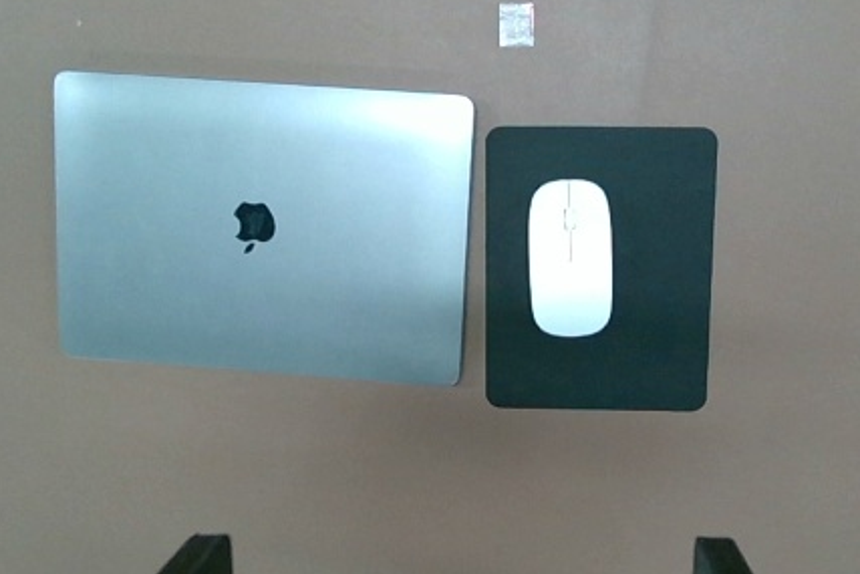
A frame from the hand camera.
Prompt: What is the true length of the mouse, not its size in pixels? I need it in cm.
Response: 11.4 cm.

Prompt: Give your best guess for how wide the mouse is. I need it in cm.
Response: 5.9 cm.

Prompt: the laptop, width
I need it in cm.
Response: 20.9 cm.

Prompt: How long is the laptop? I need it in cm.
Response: 30.5 cm.

